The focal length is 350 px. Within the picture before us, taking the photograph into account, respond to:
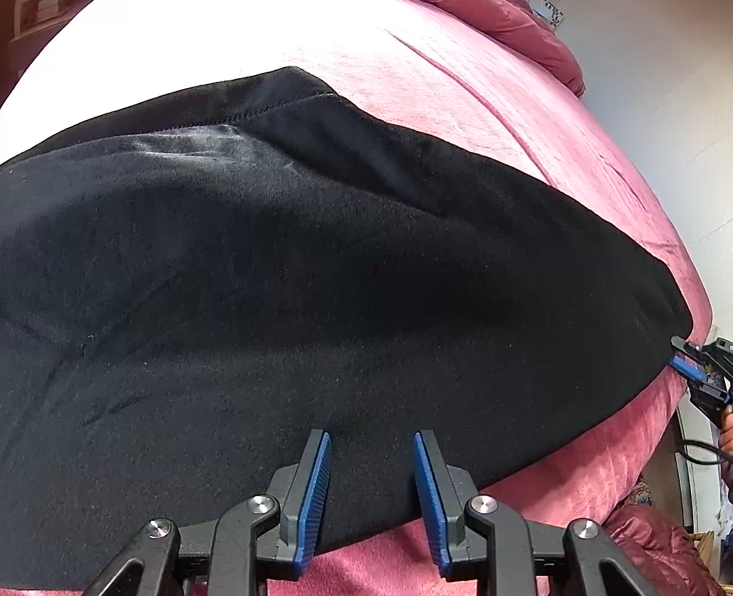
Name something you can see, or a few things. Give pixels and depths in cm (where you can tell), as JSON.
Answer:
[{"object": "bunched crimson duvet", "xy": [491, 4]}, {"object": "pink bed cover", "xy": [519, 122], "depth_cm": 40.9}]

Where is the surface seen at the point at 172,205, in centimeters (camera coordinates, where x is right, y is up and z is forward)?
(-8.2, 4.2, 12.8)

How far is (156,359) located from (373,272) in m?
0.10

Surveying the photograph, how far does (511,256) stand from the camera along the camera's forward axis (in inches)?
8.31

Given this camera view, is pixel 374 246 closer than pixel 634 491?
Yes

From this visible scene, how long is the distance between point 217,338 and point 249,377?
21mm

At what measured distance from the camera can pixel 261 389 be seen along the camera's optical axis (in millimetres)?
126

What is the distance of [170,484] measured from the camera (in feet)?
0.31

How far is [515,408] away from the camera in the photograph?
0.537 feet

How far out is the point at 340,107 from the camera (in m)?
0.18

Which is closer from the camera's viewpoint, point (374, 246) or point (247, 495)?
point (247, 495)

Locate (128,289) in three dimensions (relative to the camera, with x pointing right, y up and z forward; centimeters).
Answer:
(-9.4, 0.7, 11.5)

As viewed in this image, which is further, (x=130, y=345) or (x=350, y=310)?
(x=350, y=310)

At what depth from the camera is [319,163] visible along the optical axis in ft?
0.57

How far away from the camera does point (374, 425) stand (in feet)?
0.44

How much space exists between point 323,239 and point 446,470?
110 mm

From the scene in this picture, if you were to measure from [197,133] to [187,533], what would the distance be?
0.596 feet

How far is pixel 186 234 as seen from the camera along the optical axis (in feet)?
0.42
